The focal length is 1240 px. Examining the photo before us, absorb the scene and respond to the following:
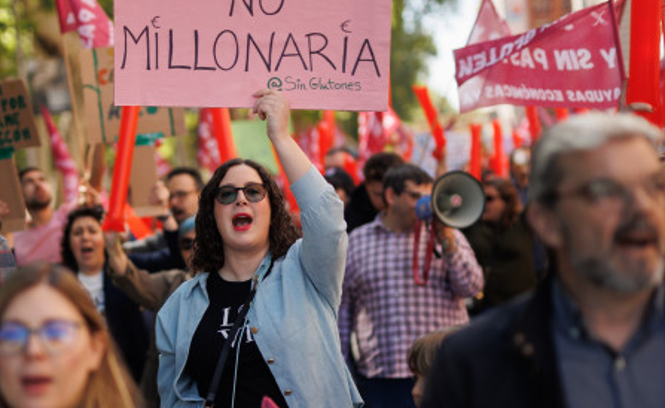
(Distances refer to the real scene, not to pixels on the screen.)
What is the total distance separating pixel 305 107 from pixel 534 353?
2472mm

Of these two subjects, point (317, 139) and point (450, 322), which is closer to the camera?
point (450, 322)

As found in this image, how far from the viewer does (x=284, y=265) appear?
167 inches

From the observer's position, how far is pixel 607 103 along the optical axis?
6.59 meters

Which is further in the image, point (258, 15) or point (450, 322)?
point (450, 322)

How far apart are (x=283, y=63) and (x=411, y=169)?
224cm

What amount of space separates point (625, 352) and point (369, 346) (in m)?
4.22

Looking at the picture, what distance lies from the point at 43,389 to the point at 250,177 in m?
1.98

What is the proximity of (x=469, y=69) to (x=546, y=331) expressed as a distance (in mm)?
5062

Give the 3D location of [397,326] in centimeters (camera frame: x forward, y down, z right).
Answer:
(653, 64, 34)

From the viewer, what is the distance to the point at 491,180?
9.43m

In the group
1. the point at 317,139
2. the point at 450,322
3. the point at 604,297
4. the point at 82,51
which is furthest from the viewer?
the point at 317,139

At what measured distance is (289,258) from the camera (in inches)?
168

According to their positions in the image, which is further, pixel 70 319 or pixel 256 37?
pixel 256 37

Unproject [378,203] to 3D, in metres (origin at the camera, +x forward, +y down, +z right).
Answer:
(7.56, 0.00, 0.28)

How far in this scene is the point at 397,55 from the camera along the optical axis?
134 feet

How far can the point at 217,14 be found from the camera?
4731 mm

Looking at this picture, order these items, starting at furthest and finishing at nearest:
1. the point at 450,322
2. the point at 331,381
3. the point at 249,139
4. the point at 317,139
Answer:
the point at 317,139 → the point at 249,139 → the point at 450,322 → the point at 331,381

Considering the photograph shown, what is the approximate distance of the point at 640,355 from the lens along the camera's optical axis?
96.3 inches

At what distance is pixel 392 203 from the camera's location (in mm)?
6819

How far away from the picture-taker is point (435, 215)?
6.44m

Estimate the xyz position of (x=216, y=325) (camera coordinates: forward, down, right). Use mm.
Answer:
(4176, 410, -392)

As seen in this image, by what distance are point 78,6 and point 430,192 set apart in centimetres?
311
